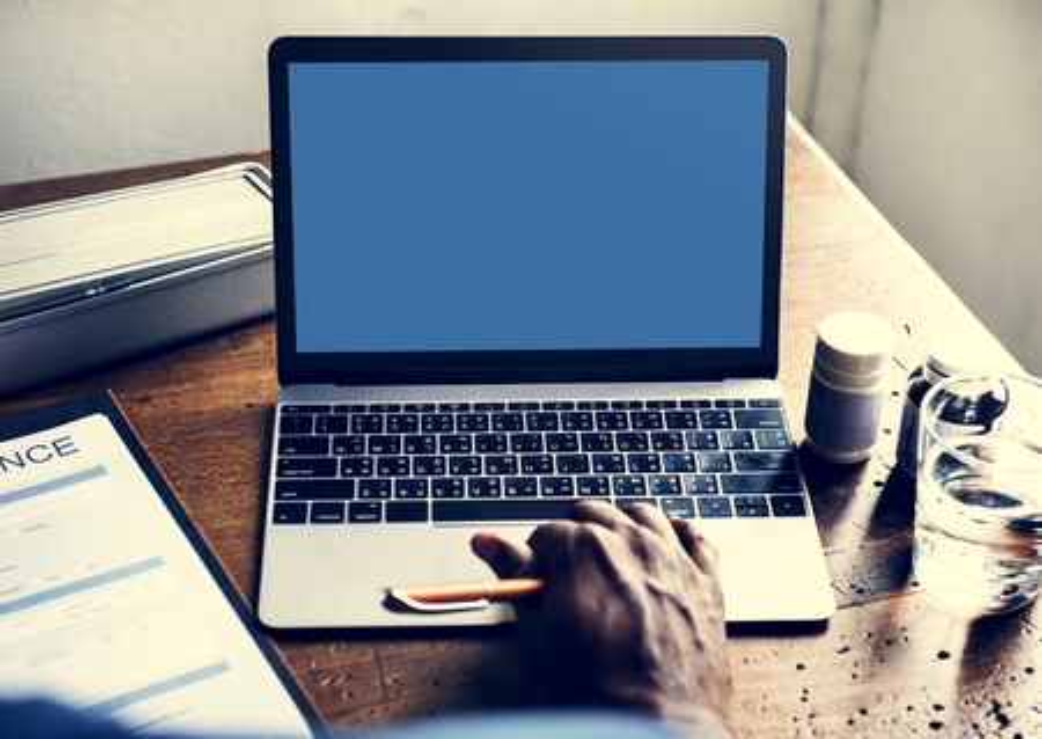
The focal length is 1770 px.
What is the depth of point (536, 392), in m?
0.973
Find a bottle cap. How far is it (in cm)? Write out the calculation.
Pixel: (855, 344)
Edge pixels: (818, 339), (892, 348)
Size in pixels = √((892 - 818)² + (348 - 339)²) = 75 px
Actual size ≈ 3.9 cm
Distance = focal length × actual size / size in pixels = 1770 × 3.9 / 75 = 92.0 cm
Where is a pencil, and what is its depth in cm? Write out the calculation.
Pixel: (473, 589)
Edge pixels: (392, 591), (545, 584)
Size in pixels = √((545 - 392)² + (591 - 584)²) = 153 px
Actual size ≈ 7.2 cm
Distance = focal length × actual size / size in pixels = 1770 × 7.2 / 153 = 83.3 cm
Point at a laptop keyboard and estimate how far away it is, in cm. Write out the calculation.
Pixel: (533, 459)
Edge pixels: (279, 464), (793, 455)
Size in pixels = √((793 - 279)² + (464 - 455)²) = 514 px
Actual size ≈ 27.0 cm
Distance = focal length × actual size / size in pixels = 1770 × 27.0 / 514 = 93.0 cm
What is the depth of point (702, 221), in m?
0.965
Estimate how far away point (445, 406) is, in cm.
96.1
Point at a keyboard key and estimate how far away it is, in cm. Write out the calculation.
Pixel: (501, 510)
Edge pixels: (431, 513), (573, 506)
Size in pixels = √((573 - 431)² + (513 - 506)²) = 142 px
Actual size ≈ 7.2 cm
Distance = focal length × actual size / size in pixels = 1770 × 7.2 / 142 = 89.7 cm
